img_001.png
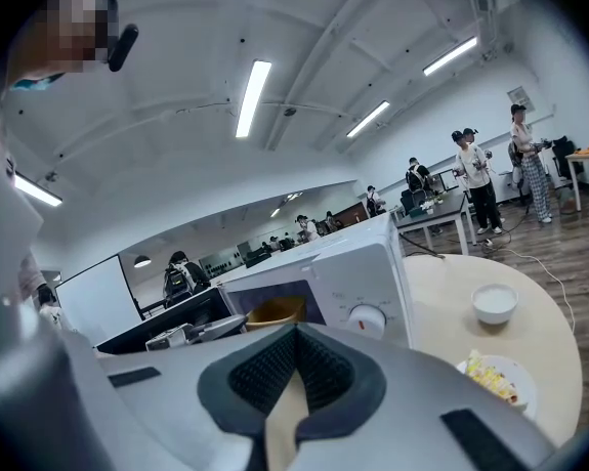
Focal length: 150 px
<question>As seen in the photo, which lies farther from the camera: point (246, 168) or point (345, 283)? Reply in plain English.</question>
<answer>That would be point (246, 168).</answer>
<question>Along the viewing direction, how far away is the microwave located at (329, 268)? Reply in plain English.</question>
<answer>0.16 m from the camera.</answer>
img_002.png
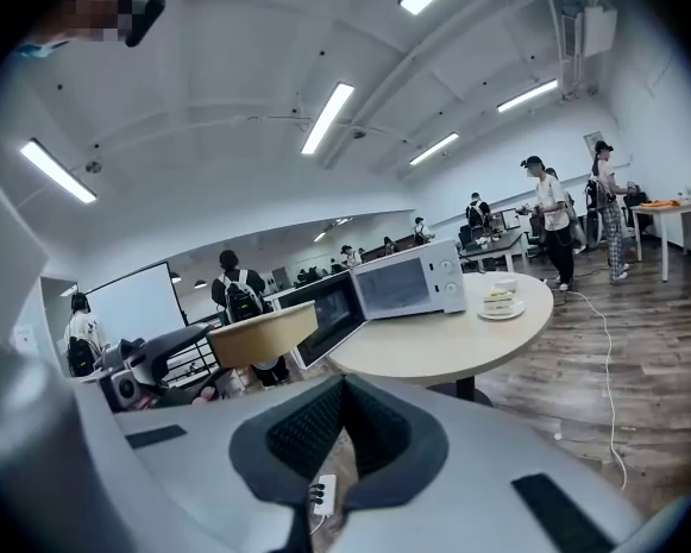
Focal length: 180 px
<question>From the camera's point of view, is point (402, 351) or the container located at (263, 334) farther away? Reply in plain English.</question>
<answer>Point (402, 351) is farther.</answer>
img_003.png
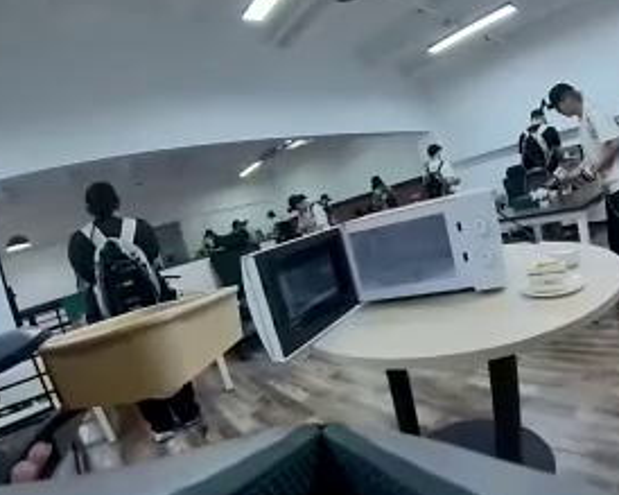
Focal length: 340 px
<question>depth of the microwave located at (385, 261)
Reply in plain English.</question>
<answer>That's 0.92 m.</answer>
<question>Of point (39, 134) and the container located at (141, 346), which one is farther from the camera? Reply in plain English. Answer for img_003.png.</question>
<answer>I think point (39, 134).</answer>
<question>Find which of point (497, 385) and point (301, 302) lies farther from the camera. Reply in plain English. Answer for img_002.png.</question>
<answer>Point (497, 385), I'd say.</answer>
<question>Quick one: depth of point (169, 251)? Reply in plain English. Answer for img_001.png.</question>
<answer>Roughly 3.56 m from the viewpoint.</answer>
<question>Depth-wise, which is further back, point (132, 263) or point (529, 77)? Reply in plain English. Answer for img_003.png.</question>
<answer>Point (529, 77) is the farther one.</answer>
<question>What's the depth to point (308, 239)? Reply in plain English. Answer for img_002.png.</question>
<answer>Roughly 4.93 m from the viewpoint.</answer>
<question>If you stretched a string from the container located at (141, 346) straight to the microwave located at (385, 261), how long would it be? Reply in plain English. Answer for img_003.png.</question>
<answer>Around 0.79 m, point to point.</answer>
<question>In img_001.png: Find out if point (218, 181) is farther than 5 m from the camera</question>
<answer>No</answer>
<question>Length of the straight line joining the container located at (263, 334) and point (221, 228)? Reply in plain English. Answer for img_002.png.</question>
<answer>About 3.25 m, straight-line.</answer>
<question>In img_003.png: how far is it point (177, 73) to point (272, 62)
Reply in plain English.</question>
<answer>Close to 1.22 m.</answer>
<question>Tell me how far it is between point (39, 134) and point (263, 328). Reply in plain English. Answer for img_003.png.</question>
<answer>Roughly 3.10 m.</answer>
